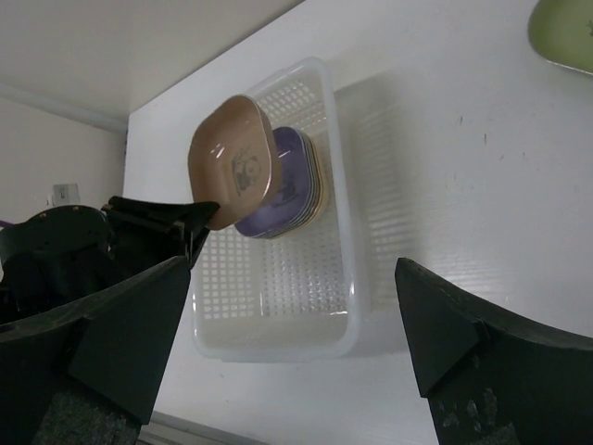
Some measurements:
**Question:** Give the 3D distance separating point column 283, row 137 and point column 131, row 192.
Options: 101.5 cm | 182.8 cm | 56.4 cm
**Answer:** 56.4 cm

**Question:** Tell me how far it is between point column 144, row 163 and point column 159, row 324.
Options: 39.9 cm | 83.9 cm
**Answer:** 83.9 cm

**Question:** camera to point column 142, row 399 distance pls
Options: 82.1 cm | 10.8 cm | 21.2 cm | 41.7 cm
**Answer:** 10.8 cm

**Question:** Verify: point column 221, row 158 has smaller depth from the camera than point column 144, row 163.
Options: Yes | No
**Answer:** Yes

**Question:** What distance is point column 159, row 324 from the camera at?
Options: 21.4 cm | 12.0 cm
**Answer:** 12.0 cm

